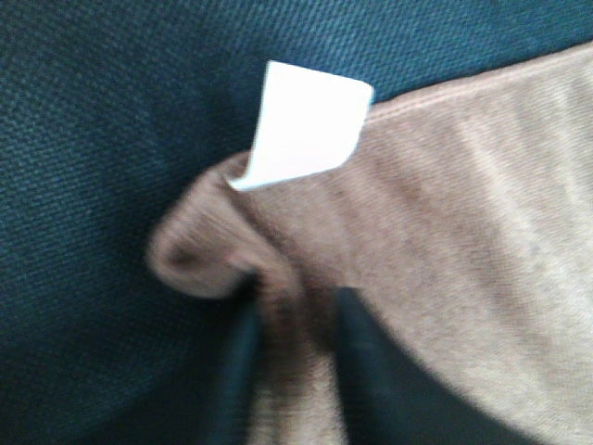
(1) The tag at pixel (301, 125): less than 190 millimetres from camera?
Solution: yes
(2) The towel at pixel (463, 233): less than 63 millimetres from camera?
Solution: no
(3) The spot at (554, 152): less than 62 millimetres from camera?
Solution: no
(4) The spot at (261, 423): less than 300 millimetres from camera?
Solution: yes
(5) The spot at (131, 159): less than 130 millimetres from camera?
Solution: yes
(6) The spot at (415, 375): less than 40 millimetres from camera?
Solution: no
